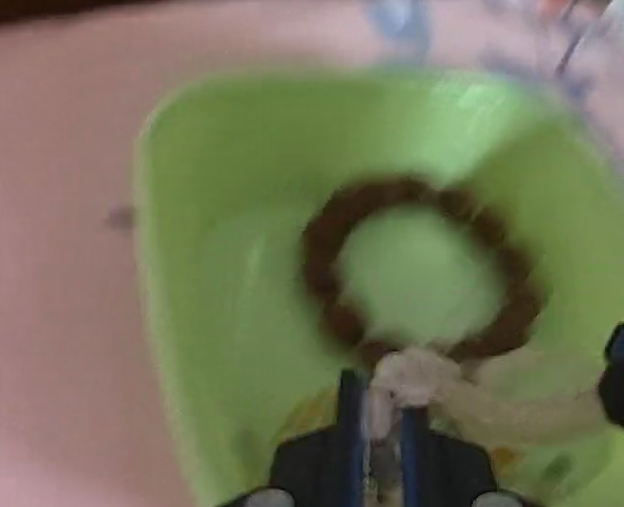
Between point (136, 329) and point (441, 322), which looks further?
point (441, 322)

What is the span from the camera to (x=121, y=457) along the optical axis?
0.161 m

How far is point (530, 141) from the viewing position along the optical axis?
0.230 metres

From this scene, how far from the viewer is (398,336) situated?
0.651ft

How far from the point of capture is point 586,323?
0.667ft

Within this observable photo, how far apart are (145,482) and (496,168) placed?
0.598 ft

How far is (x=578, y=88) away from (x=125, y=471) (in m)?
0.334

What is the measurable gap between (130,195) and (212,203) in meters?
0.033

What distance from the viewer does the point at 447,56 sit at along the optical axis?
0.317 meters

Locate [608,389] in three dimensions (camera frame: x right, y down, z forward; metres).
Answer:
(0.061, 0.028, 0.108)

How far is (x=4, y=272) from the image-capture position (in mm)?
185

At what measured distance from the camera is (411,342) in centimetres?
20.1

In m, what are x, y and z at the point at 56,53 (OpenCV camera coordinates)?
(-0.124, -0.094, 0.251)

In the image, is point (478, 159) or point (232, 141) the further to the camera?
point (478, 159)

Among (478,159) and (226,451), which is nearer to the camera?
(226,451)

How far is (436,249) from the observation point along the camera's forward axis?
0.228 metres

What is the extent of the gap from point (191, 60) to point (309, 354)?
0.508ft
